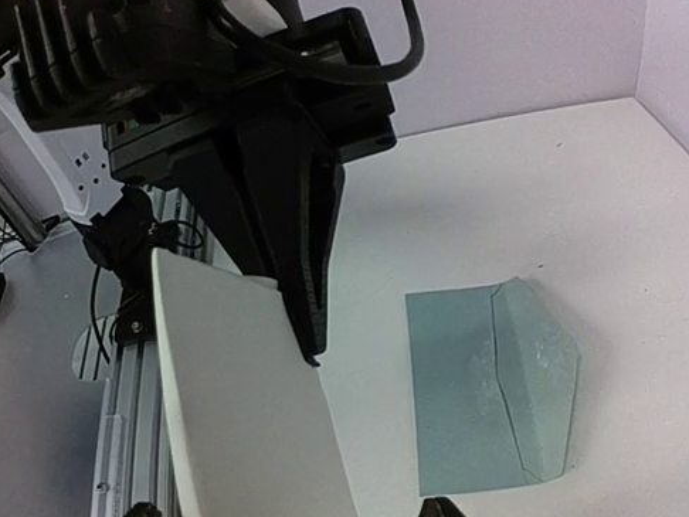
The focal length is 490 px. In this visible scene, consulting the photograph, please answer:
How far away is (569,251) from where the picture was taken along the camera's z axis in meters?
0.526

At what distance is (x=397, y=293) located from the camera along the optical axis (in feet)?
1.747

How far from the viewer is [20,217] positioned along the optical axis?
2.263 ft

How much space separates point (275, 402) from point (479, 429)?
0.336m

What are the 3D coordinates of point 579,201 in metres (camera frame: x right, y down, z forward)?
(0.300, -0.074, 0.573)

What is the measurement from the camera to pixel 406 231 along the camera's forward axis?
1.940ft

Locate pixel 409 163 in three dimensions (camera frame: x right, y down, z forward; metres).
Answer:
(0.092, -0.134, 0.678)

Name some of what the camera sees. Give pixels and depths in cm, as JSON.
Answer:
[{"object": "sheet", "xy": [250, 422], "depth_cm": 11.6}, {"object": "envelope", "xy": [475, 393], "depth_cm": 43.8}]

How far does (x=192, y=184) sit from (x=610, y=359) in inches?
17.22

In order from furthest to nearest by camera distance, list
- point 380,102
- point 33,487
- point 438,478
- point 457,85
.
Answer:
point 457,85 > point 33,487 > point 438,478 > point 380,102

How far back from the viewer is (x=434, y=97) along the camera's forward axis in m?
0.682

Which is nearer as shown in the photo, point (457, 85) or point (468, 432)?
point (468, 432)

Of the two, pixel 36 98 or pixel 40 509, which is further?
pixel 40 509

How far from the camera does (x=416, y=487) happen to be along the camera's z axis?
38.8 cm

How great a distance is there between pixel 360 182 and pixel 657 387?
17.85 inches

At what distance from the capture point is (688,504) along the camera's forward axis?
319mm

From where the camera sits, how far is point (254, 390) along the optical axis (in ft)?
0.410

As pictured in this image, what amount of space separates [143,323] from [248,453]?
486 millimetres
